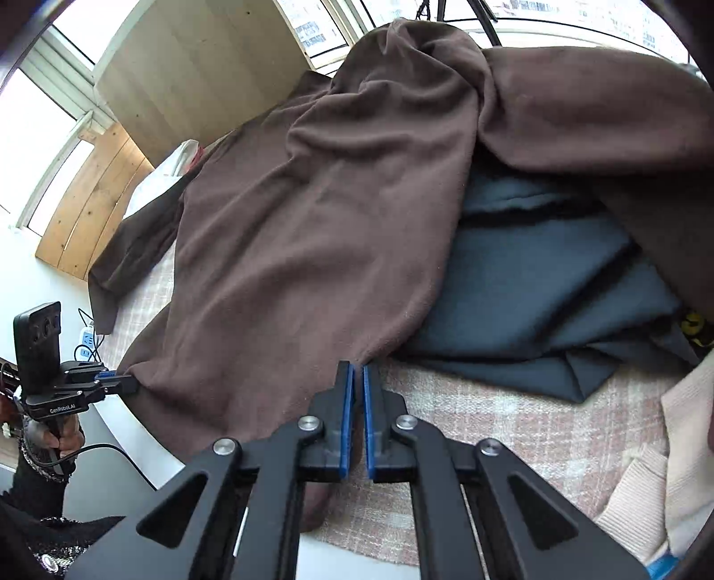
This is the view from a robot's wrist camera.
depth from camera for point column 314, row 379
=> ~15.9 cm
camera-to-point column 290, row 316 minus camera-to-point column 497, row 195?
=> ~4.0 cm
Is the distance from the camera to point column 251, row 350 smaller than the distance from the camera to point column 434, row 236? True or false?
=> false
